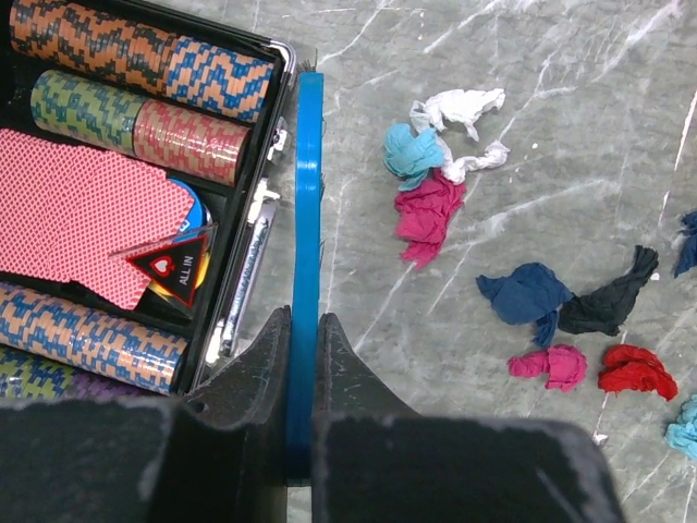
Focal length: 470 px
What distance is the thin blue brush at 308,163 from the camera at?
A: 7cm B: 12cm
B
Tell me the distance from the camera to point 679,227.
A: 19cm B: 34cm C: 62cm
B
how far away is point 384,86 from the camera in this shot
A: 69cm B: 33cm
B
